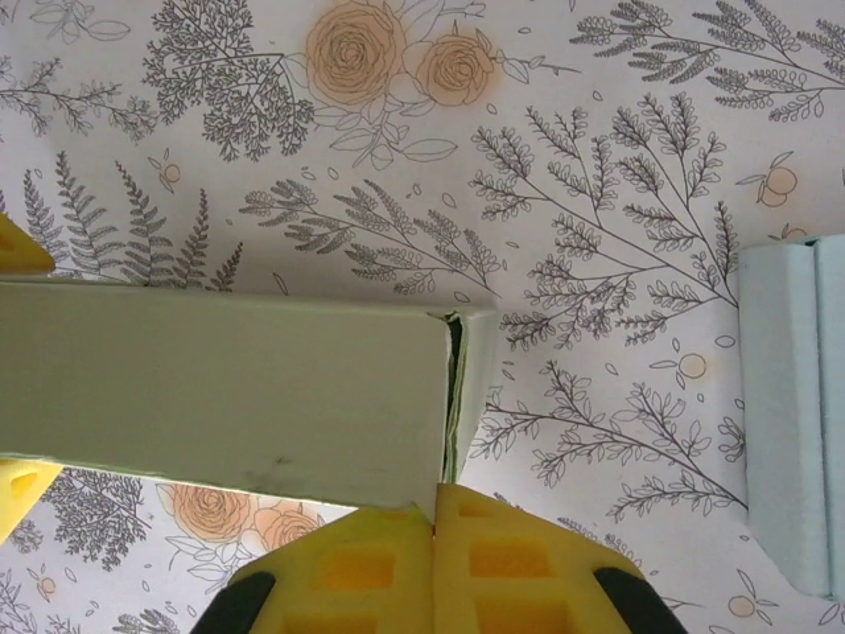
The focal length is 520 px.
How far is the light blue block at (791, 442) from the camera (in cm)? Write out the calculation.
Real span ≈ 9.7 cm
Opposite edges: (791, 243), (791, 584)
Span in pixels = 584 - 243 = 341 px
Distance = focal length · real span / span in pixels = 520 · 9.7 / 341 = 14.8 cm
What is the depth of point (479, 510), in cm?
8.0
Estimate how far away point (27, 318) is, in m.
0.105
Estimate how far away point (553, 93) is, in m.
0.187
